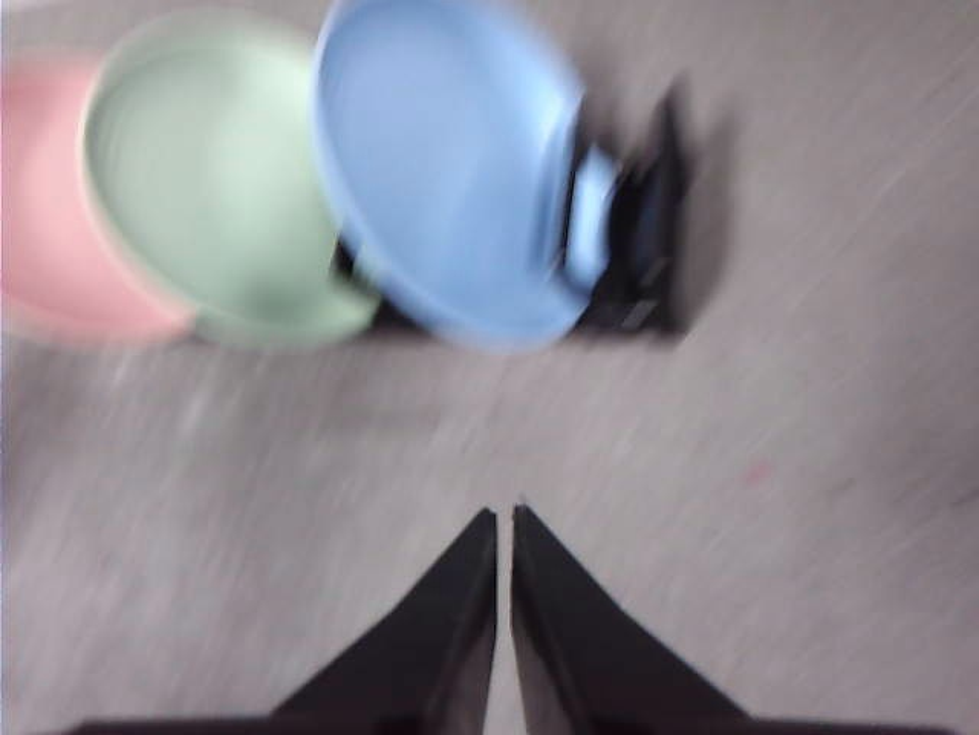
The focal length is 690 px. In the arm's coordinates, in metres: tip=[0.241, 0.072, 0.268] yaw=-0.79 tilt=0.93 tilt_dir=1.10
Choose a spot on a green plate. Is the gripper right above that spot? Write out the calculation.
Green plate: pixel (205, 190)
Spot straight below the gripper: (696, 663)
Gap right in the picture ≈ -0.237 m
Gap up in the picture ≈ 0.252 m
Picture right, in the arm's axes = (cos(yaw), sin(yaw)) = (cos(-0.79), sin(-0.79)) = (0.704, -0.710)
Picture up, in the arm's axes = (-sin(yaw), cos(yaw)) = (0.710, 0.704)
Move = gap right × picture right + gap up × picture up = -0.237 × (0.704, -0.710) + 0.252 × (0.710, 0.704) = (0.012, 0.346) m
Goal = tip + move = (0.241, 0.072) + (0.012, 0.346) = (0.253, 0.418) m
Length of the move = √(0.012² + 0.346²) = 0.346 m
Lined up (within 0.02 m)? 0.346 ≥ 0.02, so no
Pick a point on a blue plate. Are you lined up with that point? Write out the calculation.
Blue plate: pixel (447, 107)
Spot straight below the gripper: (696, 663)
Gap right in the picture ≈ -0.087 m
Gap up in the picture ≈ 0.276 m
Picture right, in the arm's axes = (cos(yaw), sin(yaw)) = (cos(-0.79), sin(-0.79)) = (0.704, -0.710)
Picture up, in the arm's axes = (-sin(yaw), cos(yaw)) = (0.710, 0.704)
Move = gap right × picture right + gap up × picture up = -0.087 × (0.704, -0.710) + 0.276 × (0.710, 0.704) = (0.135, 0.256) m
Goal = tip + move = (0.241, 0.072) + (0.135, 0.256) = (0.376, 0.328) m
Length of the move = √(0.135² + 0.256²) = 0.289 m
Lined up (within 0.02 m)? 0.289 ≥ 0.02, so no
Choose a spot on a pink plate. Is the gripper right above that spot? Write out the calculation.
Pink plate: pixel (69, 291)
Spot straight below the gripper: (696, 663)
Gap right in the picture ≈ -0.343 m
Gap up in the picture ≈ 0.212 m
Picture right, in the arm's axes = (cos(yaw), sin(yaw)) = (cos(-0.79), sin(-0.79)) = (0.704, -0.710)
Picture up, in the arm's axes = (-sin(yaw), cos(yaw)) = (0.710, 0.704)
Move = gap right × picture right + gap up × picture up = -0.343 × (0.704, -0.710) + 0.212 × (0.710, 0.704) = (-0.091, 0.393) m
Goal = tip + move = (0.241, 0.072) + (-0.091, 0.393) = (0.150, 0.465) m
Length of the move = √((-0.091)² + 0.393²) = 0.403 m
Lined up (within 0.02 m)? 0.403 ≥ 0.02, so no
